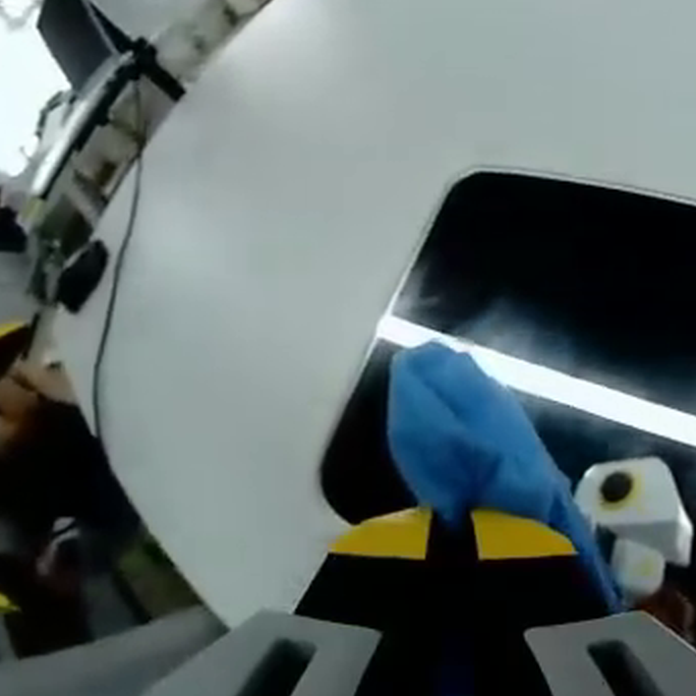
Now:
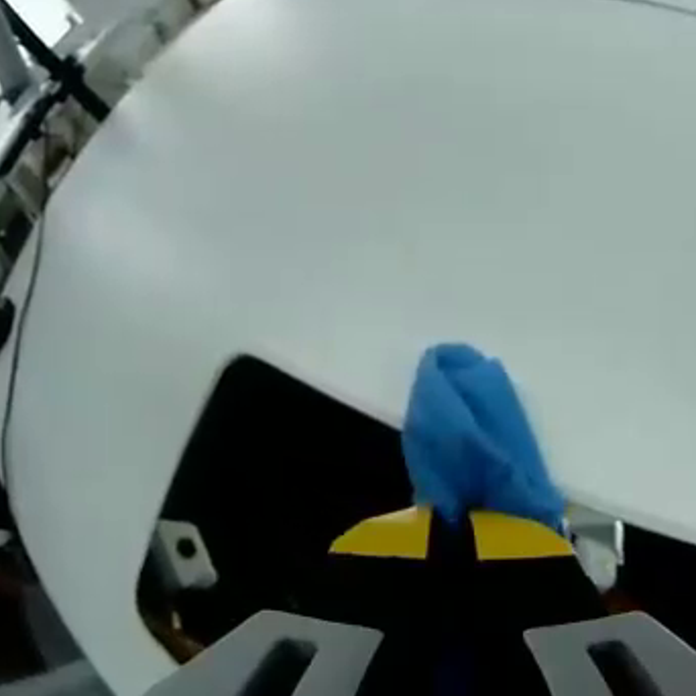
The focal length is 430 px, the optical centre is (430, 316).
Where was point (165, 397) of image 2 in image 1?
[365, 241]
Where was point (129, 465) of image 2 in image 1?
[310, 325]
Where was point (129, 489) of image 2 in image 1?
[310, 352]
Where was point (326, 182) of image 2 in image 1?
[513, 56]
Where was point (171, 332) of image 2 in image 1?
[363, 186]
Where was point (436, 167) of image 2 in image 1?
[614, 41]
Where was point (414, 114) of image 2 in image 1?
[575, 12]
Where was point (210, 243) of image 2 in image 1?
[394, 113]
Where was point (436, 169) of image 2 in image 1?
[614, 42]
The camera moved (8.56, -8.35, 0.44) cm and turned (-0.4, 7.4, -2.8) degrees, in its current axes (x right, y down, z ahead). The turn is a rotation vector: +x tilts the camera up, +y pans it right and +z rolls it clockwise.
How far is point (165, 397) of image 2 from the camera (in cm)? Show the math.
In image 1: (365, 241)
Lens distortion: too large to triangulate
Depth ≈ 19.5 cm
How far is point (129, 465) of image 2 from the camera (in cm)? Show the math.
In image 1: (310, 325)
Lens distortion: too large to triangulate
Depth ≈ 18.6 cm
